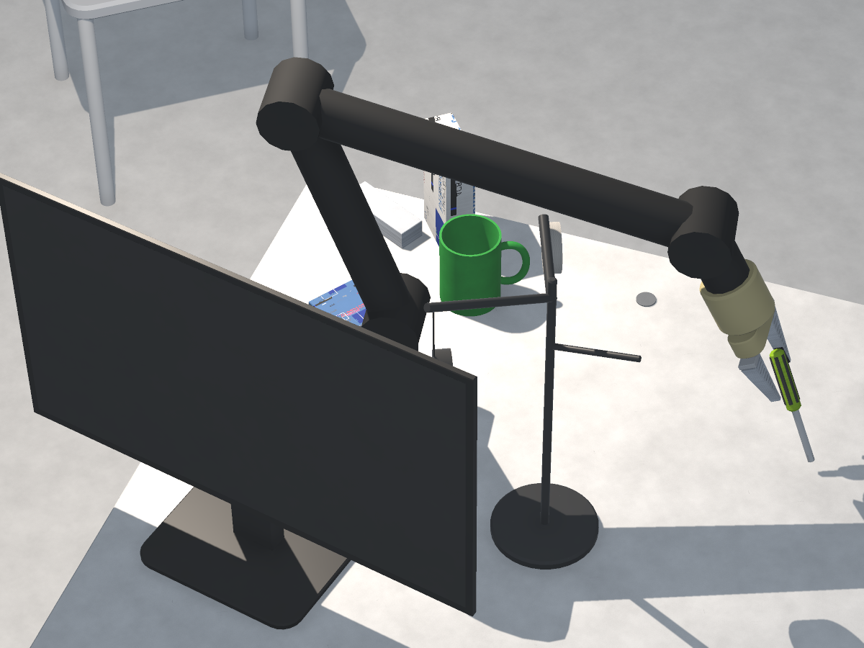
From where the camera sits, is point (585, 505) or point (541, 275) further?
point (541, 275)

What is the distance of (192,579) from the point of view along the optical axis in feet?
10.13

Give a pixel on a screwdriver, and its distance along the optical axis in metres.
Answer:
[790, 395], 3.172 metres

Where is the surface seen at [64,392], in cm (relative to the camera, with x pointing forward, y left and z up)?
(312.7, 43.0, -8.0)

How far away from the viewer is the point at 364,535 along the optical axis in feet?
9.77

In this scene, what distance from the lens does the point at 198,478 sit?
308.7 centimetres

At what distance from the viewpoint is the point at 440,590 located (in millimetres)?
2964

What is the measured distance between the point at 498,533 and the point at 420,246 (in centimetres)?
51.6

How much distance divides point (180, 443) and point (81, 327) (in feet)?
0.58

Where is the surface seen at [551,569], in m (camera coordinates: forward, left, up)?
(3.104, -0.139, -0.285)

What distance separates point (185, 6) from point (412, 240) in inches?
76.46

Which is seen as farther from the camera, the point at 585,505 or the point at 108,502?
the point at 108,502

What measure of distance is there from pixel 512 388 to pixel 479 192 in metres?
1.63

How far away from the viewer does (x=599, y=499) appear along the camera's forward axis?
3184 mm

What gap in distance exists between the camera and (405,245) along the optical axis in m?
3.50

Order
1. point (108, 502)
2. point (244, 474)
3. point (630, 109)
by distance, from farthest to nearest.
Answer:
point (630, 109) → point (108, 502) → point (244, 474)

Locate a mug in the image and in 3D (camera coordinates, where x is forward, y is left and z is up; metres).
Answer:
(474,261), at (3.338, -0.053, 0.079)

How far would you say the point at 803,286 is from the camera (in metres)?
4.73

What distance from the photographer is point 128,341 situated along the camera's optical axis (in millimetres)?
2988
